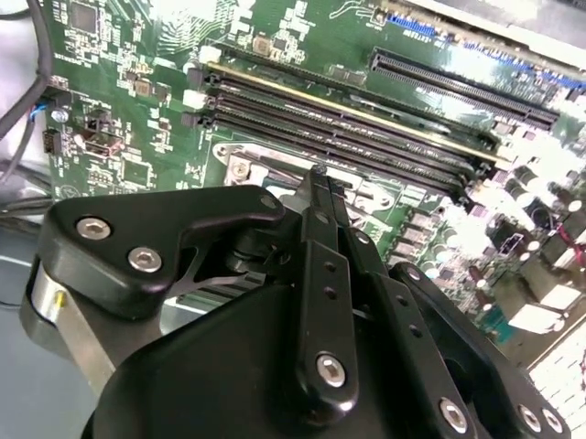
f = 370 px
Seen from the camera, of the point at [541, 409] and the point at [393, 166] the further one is the point at [393, 166].
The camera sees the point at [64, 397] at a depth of 7.3 inches.
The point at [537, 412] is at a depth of 3.1 inches.
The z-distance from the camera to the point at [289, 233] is 4.4 inches.
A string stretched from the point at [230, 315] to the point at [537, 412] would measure 2.8 inches.
